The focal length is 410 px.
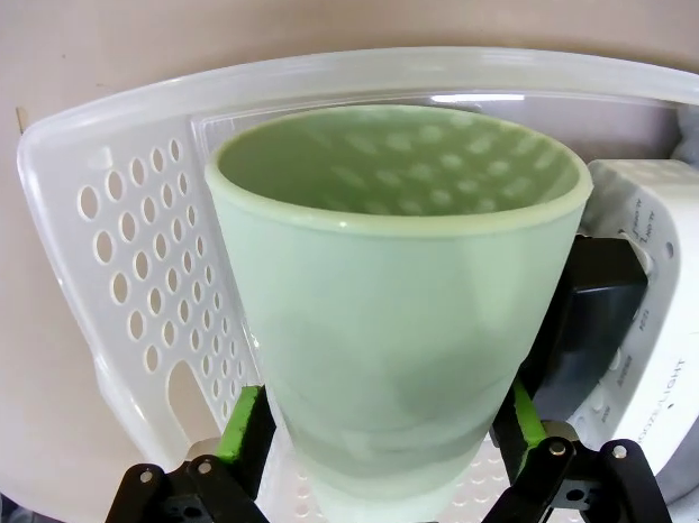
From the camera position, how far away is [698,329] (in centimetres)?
9.4

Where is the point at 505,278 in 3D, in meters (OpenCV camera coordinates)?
(0.027, 0.003, 0.066)

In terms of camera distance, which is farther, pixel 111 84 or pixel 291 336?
pixel 111 84

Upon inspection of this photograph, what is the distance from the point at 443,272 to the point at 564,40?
0.119 metres

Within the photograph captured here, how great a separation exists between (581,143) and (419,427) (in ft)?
0.410

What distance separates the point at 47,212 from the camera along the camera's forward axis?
0.235ft

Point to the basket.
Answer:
[135, 274]

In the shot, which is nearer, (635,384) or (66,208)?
(66,208)

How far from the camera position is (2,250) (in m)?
0.162

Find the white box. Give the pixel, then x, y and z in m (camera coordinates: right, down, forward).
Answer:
(662, 330), at (0.096, 0.021, 0.097)

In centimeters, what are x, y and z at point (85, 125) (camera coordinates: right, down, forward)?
(-5.7, -3.0, 7.2)

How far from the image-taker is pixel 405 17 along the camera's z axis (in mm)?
120

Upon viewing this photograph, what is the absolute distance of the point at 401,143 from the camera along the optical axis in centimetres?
11.1

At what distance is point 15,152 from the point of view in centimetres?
13.8

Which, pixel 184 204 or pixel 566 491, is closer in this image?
pixel 566 491

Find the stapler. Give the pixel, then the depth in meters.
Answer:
(583,330), 0.106 meters

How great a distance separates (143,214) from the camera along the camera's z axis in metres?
0.103

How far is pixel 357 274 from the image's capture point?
0.063 metres

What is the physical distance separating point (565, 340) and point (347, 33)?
0.396 feet

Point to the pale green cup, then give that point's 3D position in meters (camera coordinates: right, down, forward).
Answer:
[398, 296], at (0.008, 0.006, 0.065)

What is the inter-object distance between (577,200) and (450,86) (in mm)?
78
